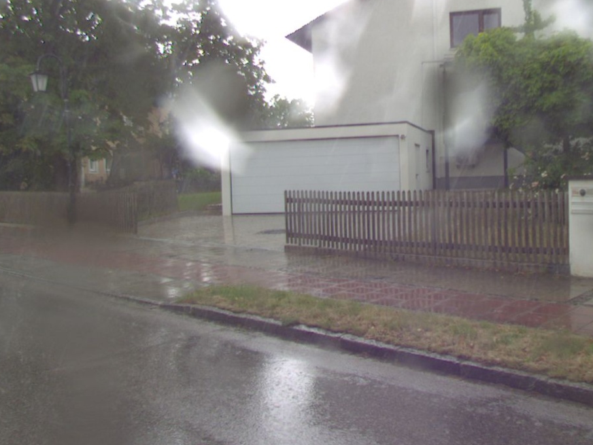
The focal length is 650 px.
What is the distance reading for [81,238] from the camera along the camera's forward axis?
17478mm

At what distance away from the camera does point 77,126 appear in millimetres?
22667

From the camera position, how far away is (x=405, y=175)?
19.0 m

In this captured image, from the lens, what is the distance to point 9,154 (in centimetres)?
2238

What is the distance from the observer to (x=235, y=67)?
23.5m

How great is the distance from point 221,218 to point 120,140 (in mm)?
4433

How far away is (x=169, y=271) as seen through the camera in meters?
11.3

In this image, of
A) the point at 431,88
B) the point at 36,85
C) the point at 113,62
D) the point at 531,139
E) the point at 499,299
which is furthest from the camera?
the point at 431,88

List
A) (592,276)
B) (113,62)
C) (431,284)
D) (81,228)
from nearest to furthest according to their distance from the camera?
(592,276), (431,284), (81,228), (113,62)

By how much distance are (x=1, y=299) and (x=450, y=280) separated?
20.9 ft

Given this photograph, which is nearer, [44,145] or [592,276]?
[592,276]

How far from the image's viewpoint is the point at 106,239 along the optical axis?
55.7ft

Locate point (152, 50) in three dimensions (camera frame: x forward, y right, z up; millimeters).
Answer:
(23815, -5131, 6048)

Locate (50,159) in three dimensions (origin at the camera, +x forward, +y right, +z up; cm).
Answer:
(2370, -855, 218)

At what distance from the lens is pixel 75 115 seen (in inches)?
836

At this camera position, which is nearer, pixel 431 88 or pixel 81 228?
pixel 81 228

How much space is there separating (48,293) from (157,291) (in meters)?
1.73

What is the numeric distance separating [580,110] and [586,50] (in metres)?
1.13

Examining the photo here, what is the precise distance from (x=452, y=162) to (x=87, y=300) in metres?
17.6

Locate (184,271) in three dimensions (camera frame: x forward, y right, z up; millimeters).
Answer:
(11225, -1834, -777)

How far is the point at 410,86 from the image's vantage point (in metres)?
24.8

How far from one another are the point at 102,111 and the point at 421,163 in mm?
13156

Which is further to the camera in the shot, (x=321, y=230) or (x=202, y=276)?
(x=321, y=230)
